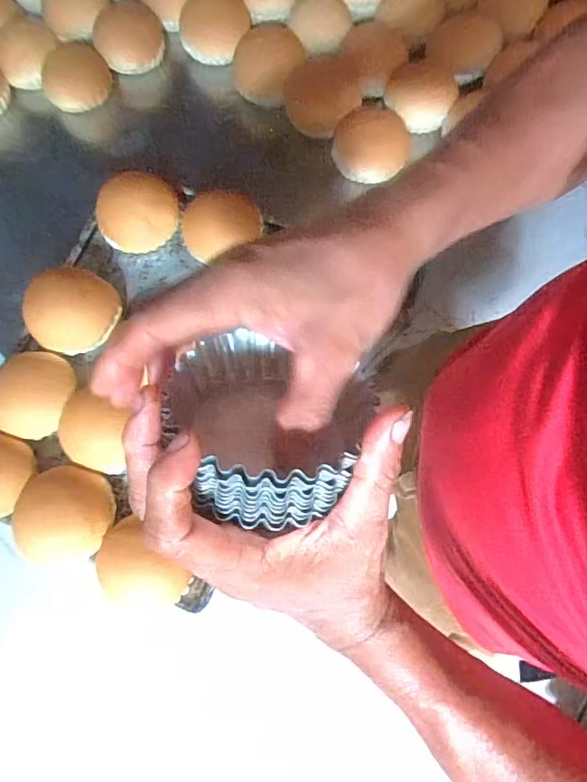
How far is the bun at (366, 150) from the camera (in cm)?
65.8
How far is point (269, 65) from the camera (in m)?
0.650
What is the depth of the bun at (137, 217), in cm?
60.6
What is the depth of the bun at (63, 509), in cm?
50.1
